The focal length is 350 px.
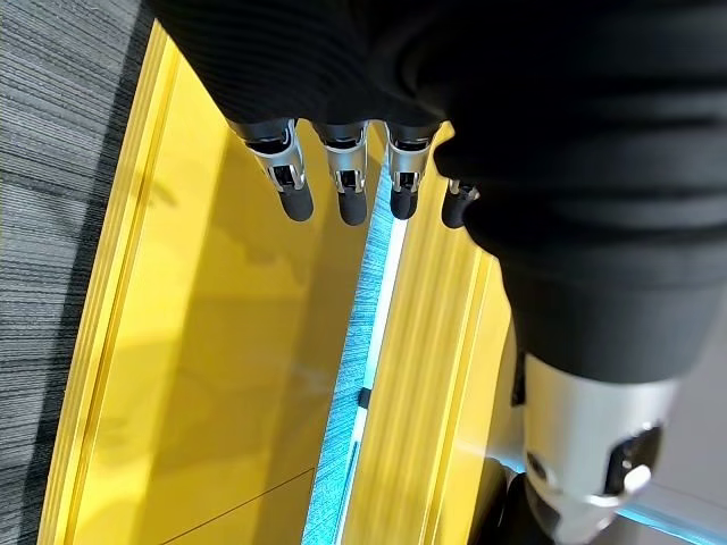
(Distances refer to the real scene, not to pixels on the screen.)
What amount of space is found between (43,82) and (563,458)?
0.544 metres

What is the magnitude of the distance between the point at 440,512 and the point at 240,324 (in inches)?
12.83

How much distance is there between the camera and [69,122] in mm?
391

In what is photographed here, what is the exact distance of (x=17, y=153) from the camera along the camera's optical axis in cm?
35.7

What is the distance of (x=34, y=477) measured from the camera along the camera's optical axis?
40.4 cm

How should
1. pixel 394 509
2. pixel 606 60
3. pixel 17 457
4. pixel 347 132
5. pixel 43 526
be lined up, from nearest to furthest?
pixel 606 60, pixel 347 132, pixel 394 509, pixel 43 526, pixel 17 457

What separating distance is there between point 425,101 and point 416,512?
16.6cm

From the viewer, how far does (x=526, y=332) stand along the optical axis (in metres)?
0.065

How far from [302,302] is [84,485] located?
0.992 feet

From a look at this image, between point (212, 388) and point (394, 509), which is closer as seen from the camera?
point (394, 509)

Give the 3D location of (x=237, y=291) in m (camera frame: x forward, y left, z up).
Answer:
(0.416, 0.156, 0.002)

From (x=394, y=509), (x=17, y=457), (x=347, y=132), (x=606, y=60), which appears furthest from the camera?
(x=17, y=457)

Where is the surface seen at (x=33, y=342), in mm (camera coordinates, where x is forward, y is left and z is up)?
(389, 370, -54)

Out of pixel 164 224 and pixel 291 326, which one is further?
pixel 291 326

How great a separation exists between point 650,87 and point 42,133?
52.4 cm

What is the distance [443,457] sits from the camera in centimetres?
16.5

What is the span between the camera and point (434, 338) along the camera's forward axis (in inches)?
6.55

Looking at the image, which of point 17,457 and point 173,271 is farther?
point 17,457

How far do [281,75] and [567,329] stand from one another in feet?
0.234

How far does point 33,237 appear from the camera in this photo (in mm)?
378

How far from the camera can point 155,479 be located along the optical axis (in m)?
0.361

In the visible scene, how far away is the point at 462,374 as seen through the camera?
0.166m

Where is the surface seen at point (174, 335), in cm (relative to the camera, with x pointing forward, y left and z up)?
(35.6, 19.6, -4.3)
